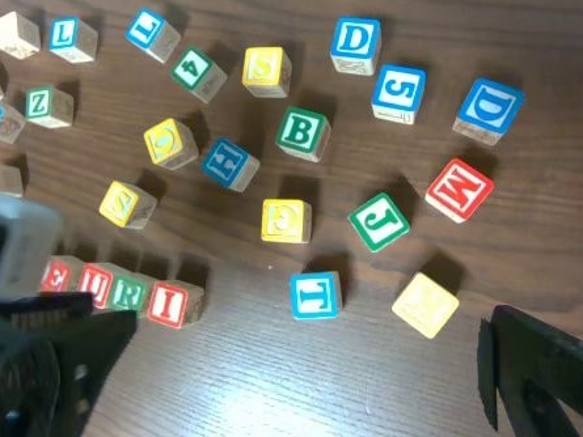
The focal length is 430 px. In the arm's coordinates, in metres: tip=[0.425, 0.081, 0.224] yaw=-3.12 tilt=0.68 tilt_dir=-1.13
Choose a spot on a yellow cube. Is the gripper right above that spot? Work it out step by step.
Yellow cube: at (425, 306)
Spot straight below the gripper: (355, 302)
Error right in the image ≈ 0.046 m
Error up in the image ≈ 0.000 m
Image right, in the arm's axes = (cos(yaw), sin(yaw)) = (cos(-3.12), sin(-3.12)) = (-1.000, -0.022)
Image up, in the arm's axes = (-sin(yaw), cos(yaw)) = (0.022, -1.000)
Move = error right × image right + error up × image up = 0.046 × (-1.000, -0.022) + 0.000 × (0.022, -1.000) = (-0.046, -0.001) m
Target = tip + move = (0.425, 0.081) + (-0.046, -0.001) = (0.379, 0.080) m
Length of the move = √((-0.046)² + (-0.001)²) = 0.046 m
Lined up (within 0.02 m)? 0.046 ≥ 0.02, so no
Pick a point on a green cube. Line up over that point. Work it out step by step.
Green cube: at (303, 138)
Spot straight below the gripper: (355, 302)
Error right in the image ≈ -0.030 m
Error up in the image ≈ 0.118 m
Image right, in the arm's axes = (cos(yaw), sin(yaw)) = (cos(-3.12), sin(-3.12)) = (-1.000, -0.022)
Image up, in the arm's axes = (-sin(yaw), cos(yaw)) = (0.022, -1.000)
Move = error right × image right + error up × image up = -0.030 × (-1.000, -0.022) + 0.118 × (0.022, -1.000) = (0.033, -0.117) m
Target = tip + move = (0.425, 0.081) + (0.033, -0.117) = (0.458, -0.036) m
Length of the move = √(0.033² + (-0.117)²) = 0.122 m
Lined up already (within 0.02 m)? 0.122 ≥ 0.02, so no
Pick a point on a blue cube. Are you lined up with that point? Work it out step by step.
Blue cube: at (398, 90)
Spot straight below the gripper: (355, 302)
Error right in the image ≈ 0.037 m
Error up in the image ≈ 0.144 m
Image right, in the arm's axes = (cos(yaw), sin(yaw)) = (cos(-3.12), sin(-3.12)) = (-1.000, -0.022)
Image up, in the arm's axes = (-sin(yaw), cos(yaw)) = (0.022, -1.000)
Move = error right × image right + error up × image up = 0.037 × (-1.000, -0.022) + 0.144 × (0.022, -1.000) = (-0.034, -0.145) m
Target = tip + move = (0.425, 0.081) + (-0.034, -0.145) = (0.391, -0.064) m
Length of the move = √((-0.034)² + (-0.145)²) = 0.149 m
Lined up (within 0.02 m)? 0.149 ≥ 0.02, so no
